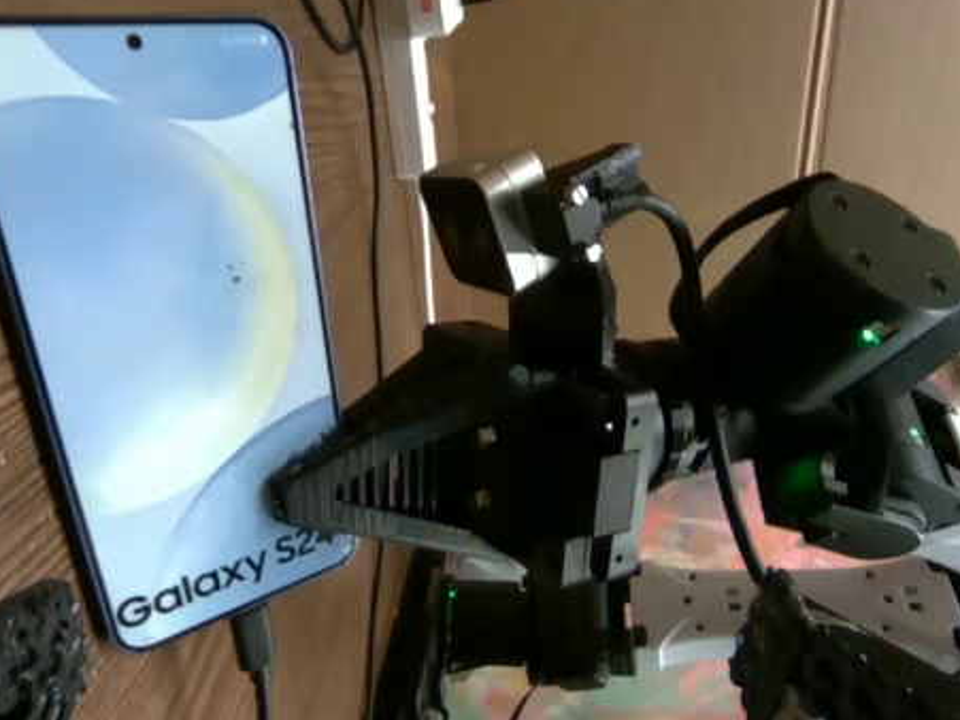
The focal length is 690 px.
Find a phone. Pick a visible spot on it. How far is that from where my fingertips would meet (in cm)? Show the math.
Where the fingertips would meet: pixel (417, 620), depth ≈ 9.5 cm
Phone: pixel (128, 139), depth ≈ 15.9 cm
Ahead = object depth − fingertip depth = 15.9 − 9.5 = 6.4 cm
Right of the fingertips ≈ -6.7 cm
Down from the fingertips ≈ -8.8 cm
Straight-line distance = √(ahead² + right² + down²) = √(6.4² + (-6.7)² + (-8.8)²) = 12.8 cm
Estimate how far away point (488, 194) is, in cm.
19.7
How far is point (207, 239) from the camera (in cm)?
17.3
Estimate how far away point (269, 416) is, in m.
0.20
